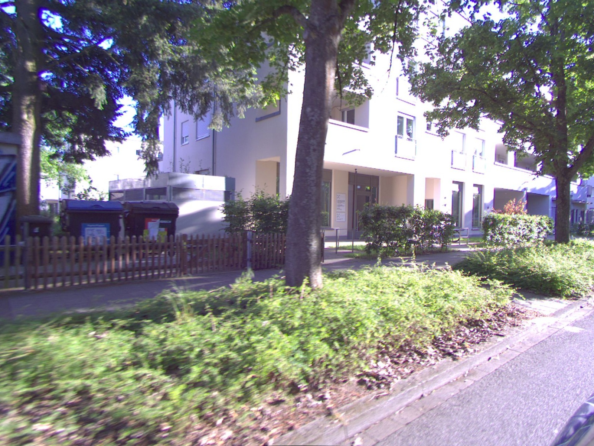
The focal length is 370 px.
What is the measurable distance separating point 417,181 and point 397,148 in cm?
248

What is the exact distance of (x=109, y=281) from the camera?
6584 mm

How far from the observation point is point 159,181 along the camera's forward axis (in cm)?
1268

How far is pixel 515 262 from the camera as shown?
8.50 metres

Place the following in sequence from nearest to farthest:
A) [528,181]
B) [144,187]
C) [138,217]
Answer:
[138,217] < [144,187] < [528,181]

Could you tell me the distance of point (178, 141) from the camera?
75.3 feet

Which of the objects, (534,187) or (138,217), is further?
(534,187)

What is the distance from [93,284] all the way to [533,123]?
11324 millimetres

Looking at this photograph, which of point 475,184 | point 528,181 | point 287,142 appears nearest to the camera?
point 287,142

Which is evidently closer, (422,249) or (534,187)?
(422,249)

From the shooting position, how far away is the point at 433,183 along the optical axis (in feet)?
74.6

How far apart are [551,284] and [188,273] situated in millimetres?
7492

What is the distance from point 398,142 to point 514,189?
1801 cm

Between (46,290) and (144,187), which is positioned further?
(144,187)

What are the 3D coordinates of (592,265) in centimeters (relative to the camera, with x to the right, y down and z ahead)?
(724, 99, 897)

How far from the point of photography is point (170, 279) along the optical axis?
22.9 feet

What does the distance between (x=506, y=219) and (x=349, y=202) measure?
357 inches

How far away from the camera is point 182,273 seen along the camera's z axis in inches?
291

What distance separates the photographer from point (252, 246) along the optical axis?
863 centimetres

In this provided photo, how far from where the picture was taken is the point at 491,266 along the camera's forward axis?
365 inches

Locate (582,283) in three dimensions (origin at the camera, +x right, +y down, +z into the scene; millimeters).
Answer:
(6006, 1220, 7717)

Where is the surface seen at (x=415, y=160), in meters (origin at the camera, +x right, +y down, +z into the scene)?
(6.49, -3.29, 20.09)

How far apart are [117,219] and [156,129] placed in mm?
2837
